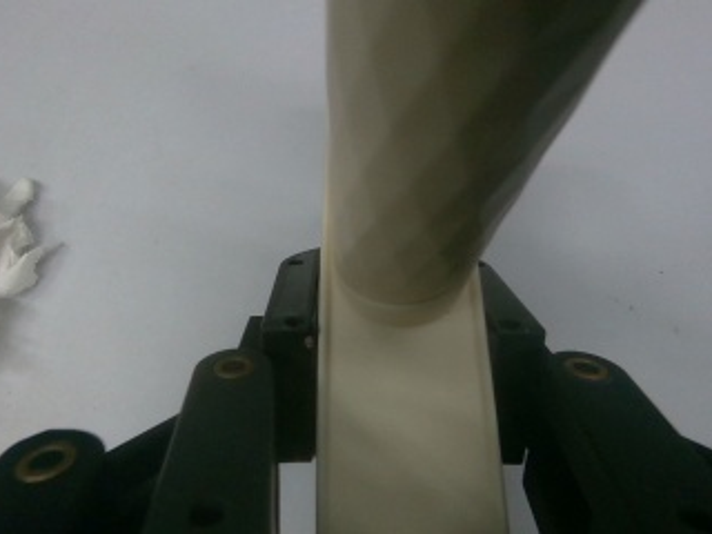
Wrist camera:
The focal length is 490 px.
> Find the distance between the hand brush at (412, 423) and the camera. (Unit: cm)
7.3 cm.
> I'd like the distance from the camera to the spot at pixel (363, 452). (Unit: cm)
7.1 cm.
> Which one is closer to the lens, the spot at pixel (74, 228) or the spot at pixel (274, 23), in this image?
The spot at pixel (74, 228).
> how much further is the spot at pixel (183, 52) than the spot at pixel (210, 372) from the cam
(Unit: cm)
15.7 cm.
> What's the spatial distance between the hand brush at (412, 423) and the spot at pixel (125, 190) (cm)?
17.1 cm.
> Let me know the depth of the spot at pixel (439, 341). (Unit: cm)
8.0 cm.
